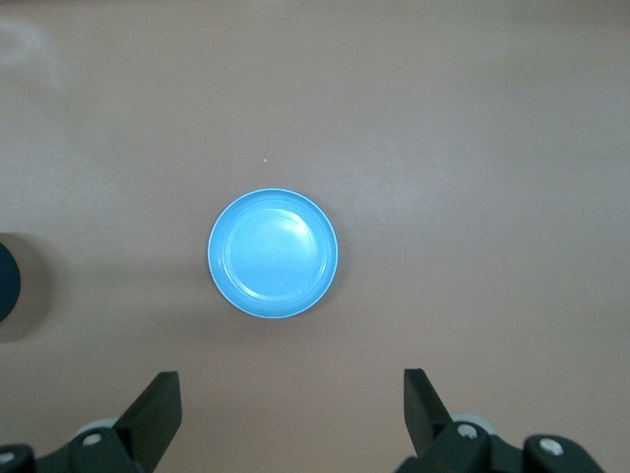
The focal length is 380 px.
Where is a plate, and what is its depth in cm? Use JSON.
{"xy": [272, 245], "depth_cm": 58.9}
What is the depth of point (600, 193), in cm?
58.9
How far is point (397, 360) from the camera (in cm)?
60.2
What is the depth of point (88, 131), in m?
0.59
